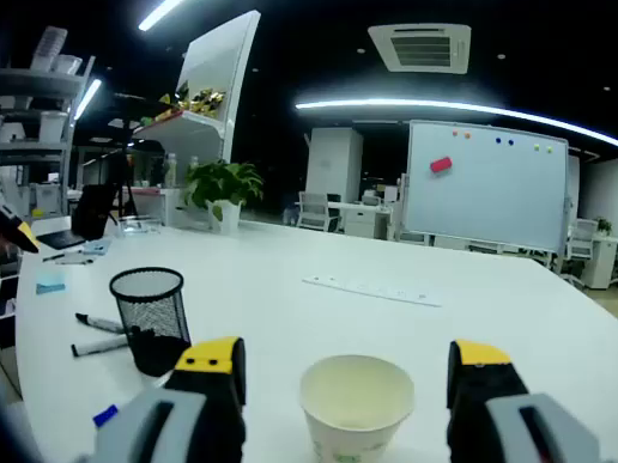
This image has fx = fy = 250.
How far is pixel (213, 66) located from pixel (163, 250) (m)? 1.279m.
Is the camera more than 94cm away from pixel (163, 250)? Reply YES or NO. NO.
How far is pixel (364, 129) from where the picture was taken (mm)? 5861mm.
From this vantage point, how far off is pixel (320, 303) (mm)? 436mm.
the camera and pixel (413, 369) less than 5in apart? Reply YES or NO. NO.
